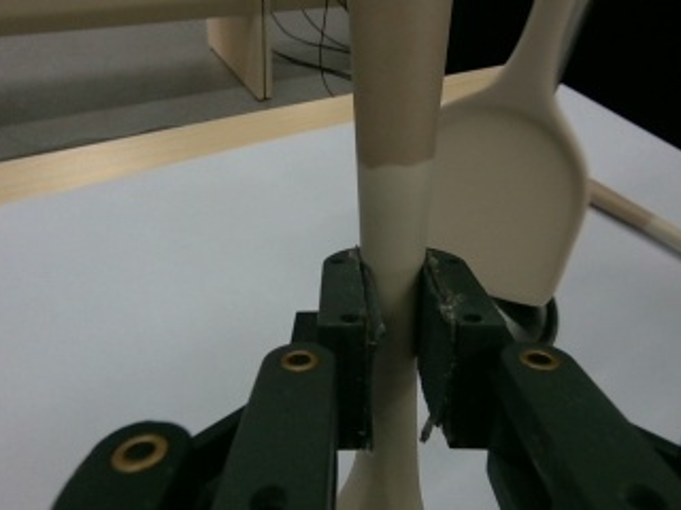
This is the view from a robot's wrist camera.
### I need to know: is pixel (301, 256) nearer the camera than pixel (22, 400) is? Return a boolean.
false

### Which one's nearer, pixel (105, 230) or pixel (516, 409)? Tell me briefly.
The closer one is pixel (516, 409).

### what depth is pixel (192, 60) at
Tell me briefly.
It's 210.7 cm away.

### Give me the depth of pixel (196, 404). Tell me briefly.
Looks like 25.6 cm.

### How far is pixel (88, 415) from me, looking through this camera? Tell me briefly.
I'd say 24.6 cm.

